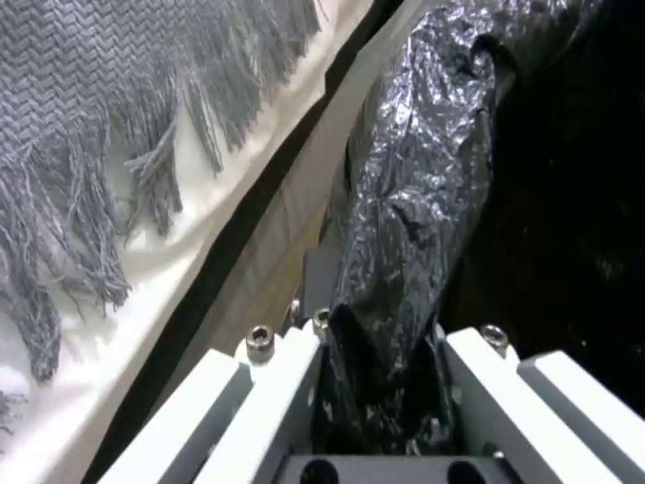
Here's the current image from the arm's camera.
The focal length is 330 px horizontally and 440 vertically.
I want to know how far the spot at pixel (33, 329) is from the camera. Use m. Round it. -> About 0.20 metres from the camera.
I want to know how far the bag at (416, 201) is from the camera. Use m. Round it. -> About 0.10 metres from the camera.
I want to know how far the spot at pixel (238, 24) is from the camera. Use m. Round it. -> About 0.32 metres from the camera.
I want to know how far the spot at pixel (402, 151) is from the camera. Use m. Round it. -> About 0.10 metres from the camera.
